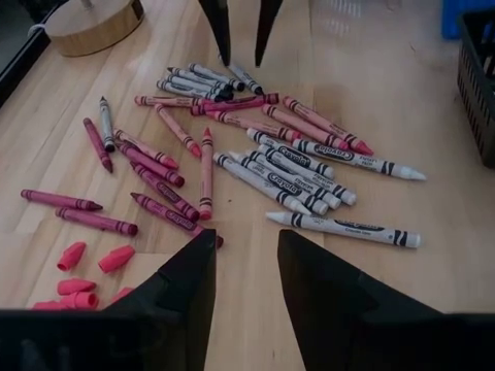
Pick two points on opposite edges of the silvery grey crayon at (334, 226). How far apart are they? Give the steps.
Actual size ≈ 9.2 cm
Edges: (266, 214), (419, 241)
Apparent size = sqrt((419 - 266)^2 + (241 - 214)^2) = 155 px
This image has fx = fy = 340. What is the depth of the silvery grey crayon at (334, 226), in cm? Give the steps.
Depth = focal length * actual size / apparent size = 340 * 9.2 / 155 = 20.2 cm
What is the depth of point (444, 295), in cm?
17.6
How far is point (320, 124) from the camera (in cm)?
26.3
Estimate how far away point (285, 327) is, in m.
0.19
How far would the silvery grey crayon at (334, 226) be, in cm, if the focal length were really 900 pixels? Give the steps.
Depth = focal length * actual size / apparent size = 900 * 9.2 / 155 = 53.4 cm
